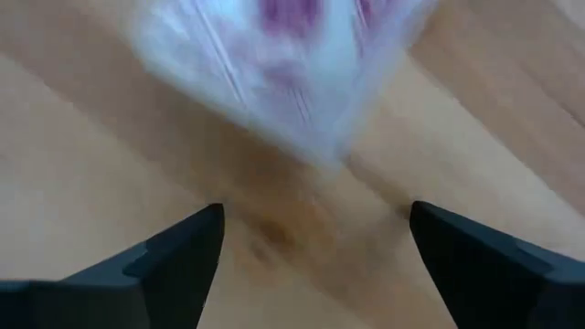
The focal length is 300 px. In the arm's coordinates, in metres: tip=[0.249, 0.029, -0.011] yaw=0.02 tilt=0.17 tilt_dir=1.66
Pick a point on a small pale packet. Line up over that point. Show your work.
Small pale packet: pixel (292, 63)
Where the gripper would land: (321, 213)
Gap right in the picture ≈ -0.011 m
Gap up in the picture ≈ 0.053 m
Picture right, in the arm's axes = (cos(yaw), sin(yaw)) = (cos(0.02), sin(0.02)) = (1.000, 0.020)
Picture up, in the arm's axes = (-sin(yaw), cos(yaw)) = (-0.020, 1.000)
Move = gap right × picture right + gap up × picture up = -0.011 × (1.000, 0.020) + 0.053 × (-0.020, 1.000) = (-0.012, 0.053) m
Goal = tip + move = (0.249, 0.029) + (-0.012, 0.053) = (0.237, 0.082) m
Length of the move = √((-0.012)² + 0.053²) = 0.054 m
Lined up before moving (within 0.02 m)? 0.054 ≥ 0.02, so no
